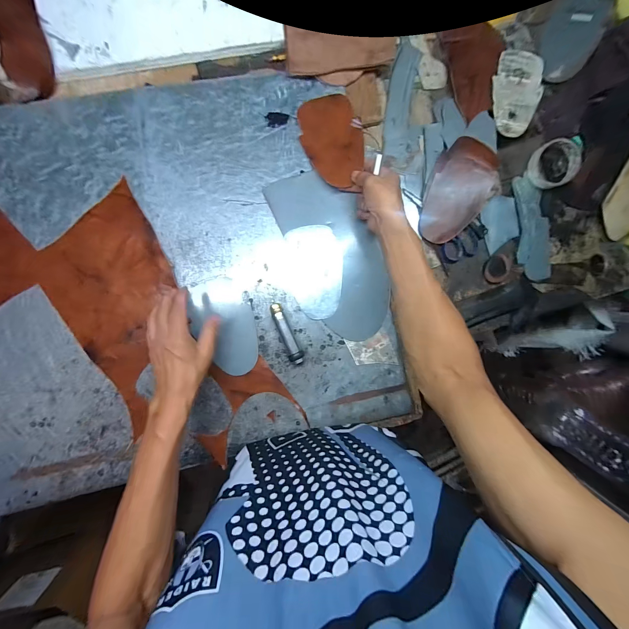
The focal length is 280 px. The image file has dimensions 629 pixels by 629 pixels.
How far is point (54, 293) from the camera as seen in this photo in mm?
439

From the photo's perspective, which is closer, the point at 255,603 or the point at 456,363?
the point at 255,603

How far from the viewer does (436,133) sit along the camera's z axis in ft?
1.696

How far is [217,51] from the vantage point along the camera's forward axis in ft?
1.469

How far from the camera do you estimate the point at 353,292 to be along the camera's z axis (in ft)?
1.633

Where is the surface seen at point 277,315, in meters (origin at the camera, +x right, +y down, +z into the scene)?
(-0.062, 0.001, 0.459)

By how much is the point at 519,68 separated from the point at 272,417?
78.6 centimetres

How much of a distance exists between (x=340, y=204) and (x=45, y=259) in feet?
1.599

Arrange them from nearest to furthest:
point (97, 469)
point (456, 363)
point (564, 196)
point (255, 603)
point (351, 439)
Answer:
point (255, 603)
point (456, 363)
point (351, 439)
point (97, 469)
point (564, 196)

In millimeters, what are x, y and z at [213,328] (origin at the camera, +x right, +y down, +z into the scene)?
(-150, 20, 408)

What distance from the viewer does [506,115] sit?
20.37 inches

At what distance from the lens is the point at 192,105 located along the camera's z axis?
0.459m

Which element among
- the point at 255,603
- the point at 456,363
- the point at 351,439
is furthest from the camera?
the point at 351,439

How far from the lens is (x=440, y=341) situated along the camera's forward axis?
35.4 centimetres

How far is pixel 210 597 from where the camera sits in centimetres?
21.2

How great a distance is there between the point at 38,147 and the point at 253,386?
0.514m

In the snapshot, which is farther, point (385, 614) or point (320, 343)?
point (320, 343)

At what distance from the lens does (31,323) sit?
1.439 ft

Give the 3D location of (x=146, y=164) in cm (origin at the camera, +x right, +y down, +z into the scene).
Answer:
(-27.5, -24.6, 45.1)

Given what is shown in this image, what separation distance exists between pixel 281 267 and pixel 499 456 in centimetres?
38.4

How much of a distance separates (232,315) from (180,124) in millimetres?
327

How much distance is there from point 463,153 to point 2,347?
84.9 centimetres
